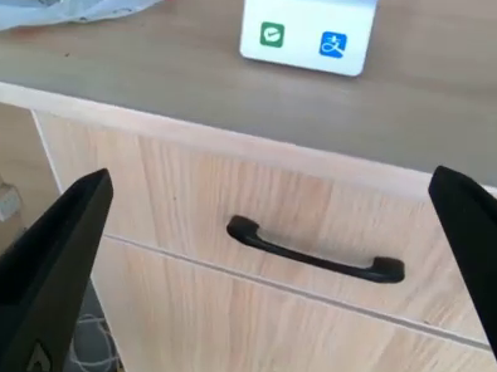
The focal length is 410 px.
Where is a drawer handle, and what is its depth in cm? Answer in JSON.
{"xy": [315, 250], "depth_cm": 29.3}
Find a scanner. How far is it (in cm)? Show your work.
Position in the image: (308, 23)
Edges: (244, 2), (371, 25)
Apparent size = √((371 − 244)² + (25 − 2)²) = 129 px
Physical size ≈ 8.6 cm
Distance = focal length × physical size ÷ apparent size = 410 × 8.6 ÷ 129 = 27.3 cm
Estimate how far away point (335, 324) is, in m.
0.358
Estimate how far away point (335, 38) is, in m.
0.277
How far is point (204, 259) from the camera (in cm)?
34.2
